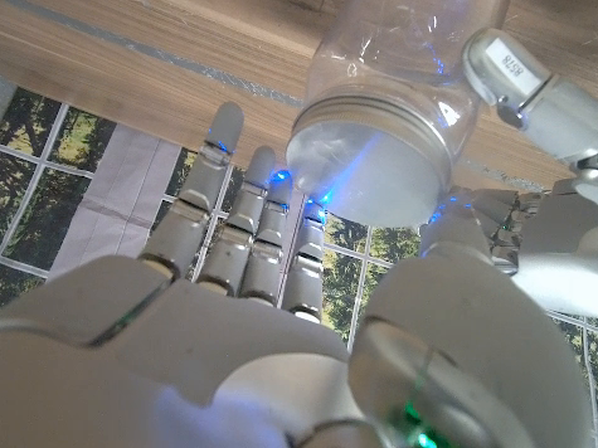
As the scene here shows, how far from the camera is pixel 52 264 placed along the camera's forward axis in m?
0.529

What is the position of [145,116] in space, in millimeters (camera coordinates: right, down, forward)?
(-288, -186, 529)

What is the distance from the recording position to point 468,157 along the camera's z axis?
1.176 ft

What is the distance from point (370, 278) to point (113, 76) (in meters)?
0.556

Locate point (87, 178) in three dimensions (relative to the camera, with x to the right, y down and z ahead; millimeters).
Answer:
(-437, -87, 576)

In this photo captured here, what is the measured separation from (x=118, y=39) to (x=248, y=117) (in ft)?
0.595

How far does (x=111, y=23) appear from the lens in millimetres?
341

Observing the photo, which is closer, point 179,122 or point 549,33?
point 549,33

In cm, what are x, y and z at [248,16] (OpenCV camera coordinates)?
(-4.9, -18.4, 27.8)

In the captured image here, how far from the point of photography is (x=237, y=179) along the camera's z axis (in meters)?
0.601

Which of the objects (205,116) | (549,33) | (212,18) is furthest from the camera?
(205,116)

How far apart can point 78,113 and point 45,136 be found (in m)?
0.078

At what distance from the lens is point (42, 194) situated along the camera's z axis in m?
0.563

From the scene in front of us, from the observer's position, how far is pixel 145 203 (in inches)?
22.46

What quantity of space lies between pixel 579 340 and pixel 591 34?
62.8 cm

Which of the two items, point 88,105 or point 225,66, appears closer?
point 225,66

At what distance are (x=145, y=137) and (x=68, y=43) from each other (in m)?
0.213

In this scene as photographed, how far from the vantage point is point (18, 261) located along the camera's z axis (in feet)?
1.734

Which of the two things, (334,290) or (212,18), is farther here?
(334,290)

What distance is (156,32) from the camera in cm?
33.2

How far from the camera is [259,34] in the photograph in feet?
0.958

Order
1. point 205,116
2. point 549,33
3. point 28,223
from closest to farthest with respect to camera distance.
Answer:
point 549,33
point 205,116
point 28,223

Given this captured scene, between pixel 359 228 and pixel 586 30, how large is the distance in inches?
16.71
